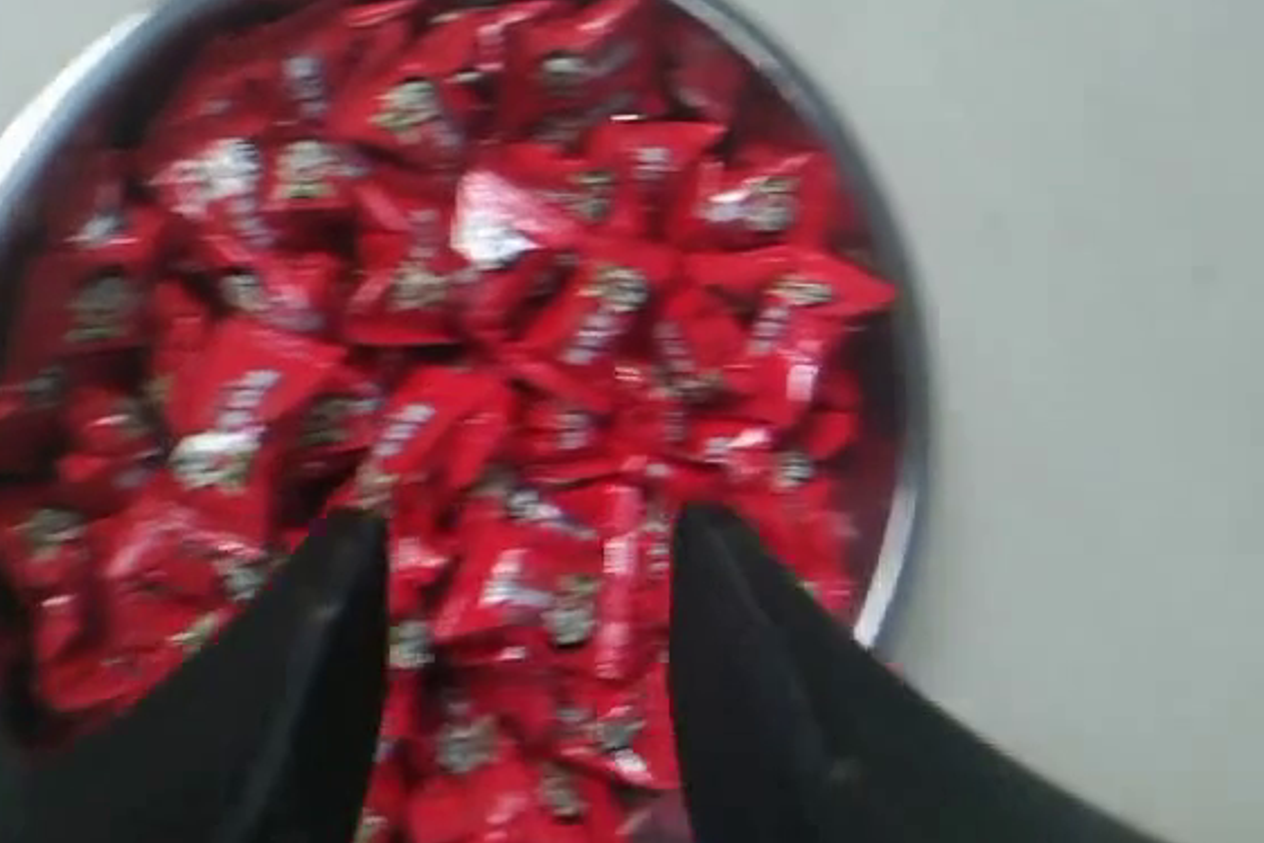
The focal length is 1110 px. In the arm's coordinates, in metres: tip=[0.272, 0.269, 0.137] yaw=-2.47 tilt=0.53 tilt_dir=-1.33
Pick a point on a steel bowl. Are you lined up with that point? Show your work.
Steel bowl: pixel (109, 84)
Going straight down, the gripper lands at: (366, 494)
Gap right in the picture ~ -0.062 m
Gap up in the picture ~ 0.088 m
Picture right, in the arm's axes = (cos(yaw), sin(yaw)) = (cos(-2.47), sin(-2.47)) = (-0.783, -0.622)
Picture up, in the arm's axes = (-sin(yaw), cos(yaw)) = (0.622, -0.783)
Move = gap right * picture right + gap up * picture up = -0.062 * (-0.783, -0.622) + 0.088 * (0.622, -0.783) = (0.103, -0.030) m
Target = tip + move = (0.272, 0.269) + (0.103, -0.030) = (0.375, 0.239) m
Length of the move = sqrt(0.103**2 + (-0.030)**2) = 0.107 m
Lined up (within 0.02 m)? 0.107 >= 0.02, so no
